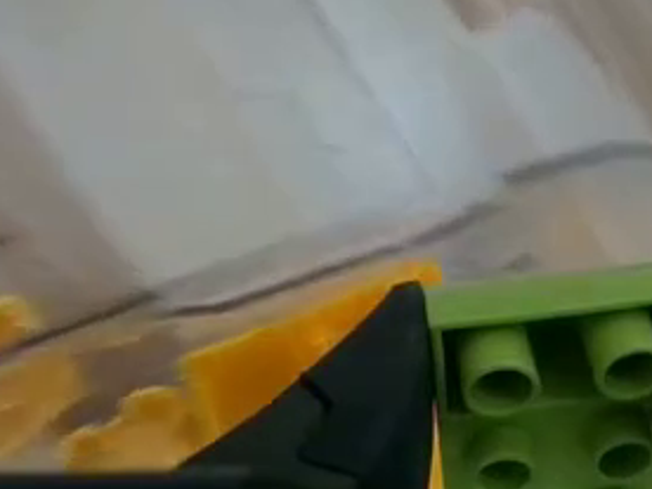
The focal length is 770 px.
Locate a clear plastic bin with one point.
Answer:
(634, 199)

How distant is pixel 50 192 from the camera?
9.73 inches

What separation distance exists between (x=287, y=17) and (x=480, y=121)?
0.08 m

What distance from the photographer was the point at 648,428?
94mm

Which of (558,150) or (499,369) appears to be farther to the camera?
(558,150)

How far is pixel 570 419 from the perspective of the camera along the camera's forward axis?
95mm

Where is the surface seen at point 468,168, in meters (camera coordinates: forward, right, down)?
(0.265, 0.050, -0.026)

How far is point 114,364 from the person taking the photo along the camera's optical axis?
0.24 metres

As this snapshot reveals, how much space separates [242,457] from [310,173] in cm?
19.8

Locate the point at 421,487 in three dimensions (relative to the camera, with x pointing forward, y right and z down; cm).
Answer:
(8.5, 1.1, 2.6)

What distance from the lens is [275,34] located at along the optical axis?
26.3cm

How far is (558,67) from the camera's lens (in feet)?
0.90

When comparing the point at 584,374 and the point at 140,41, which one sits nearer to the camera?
the point at 584,374

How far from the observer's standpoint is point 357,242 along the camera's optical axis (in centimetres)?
25.6

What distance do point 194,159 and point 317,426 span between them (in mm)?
194

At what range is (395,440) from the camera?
0.07 m

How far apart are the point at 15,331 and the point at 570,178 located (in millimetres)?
181

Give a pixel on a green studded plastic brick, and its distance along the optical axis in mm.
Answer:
[565, 435], 97 mm

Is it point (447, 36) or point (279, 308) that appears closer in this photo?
point (279, 308)
